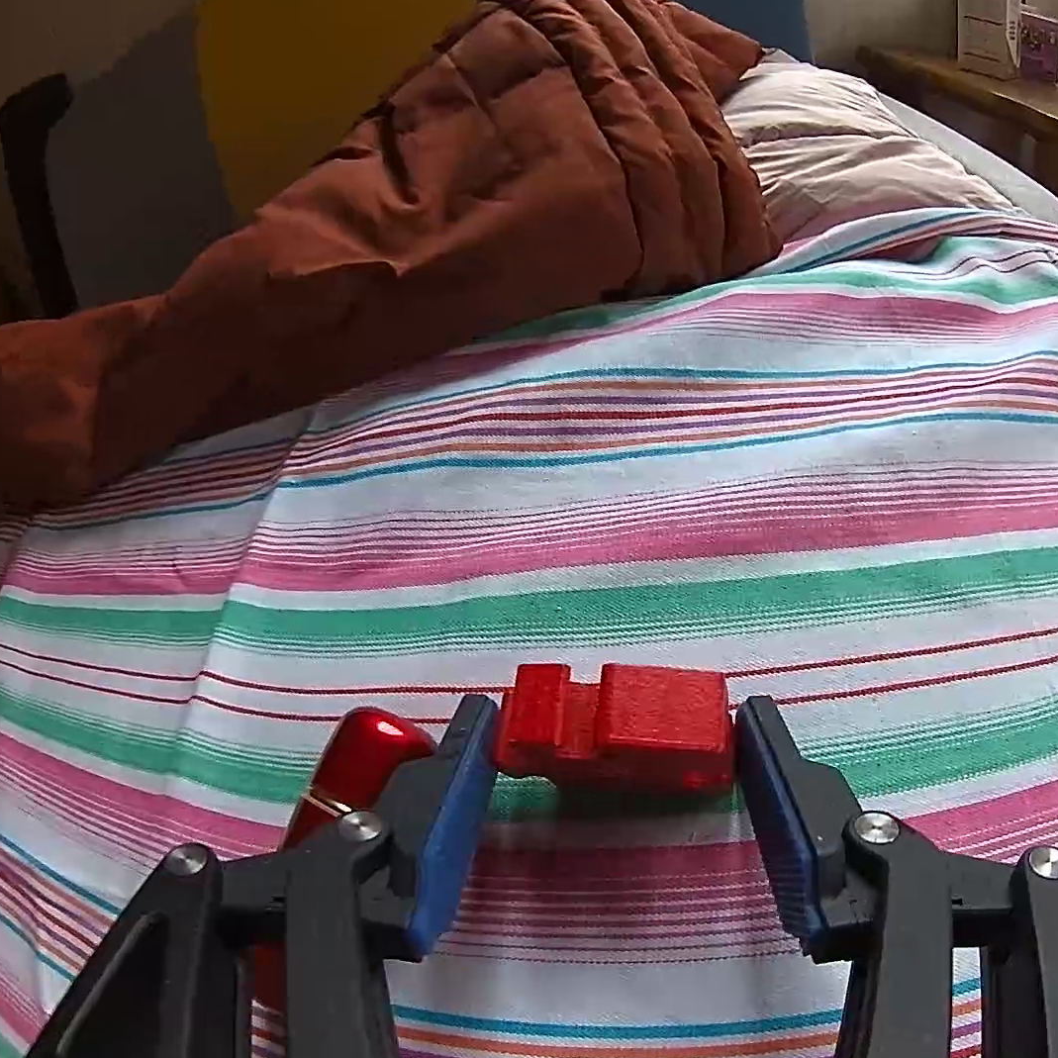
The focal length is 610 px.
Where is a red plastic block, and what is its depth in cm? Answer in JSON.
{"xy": [649, 724], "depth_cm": 10.1}
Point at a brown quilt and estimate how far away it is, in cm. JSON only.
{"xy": [561, 157], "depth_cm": 20.9}
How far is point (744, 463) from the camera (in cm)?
16.8
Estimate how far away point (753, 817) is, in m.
0.099
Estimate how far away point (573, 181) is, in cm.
20.8
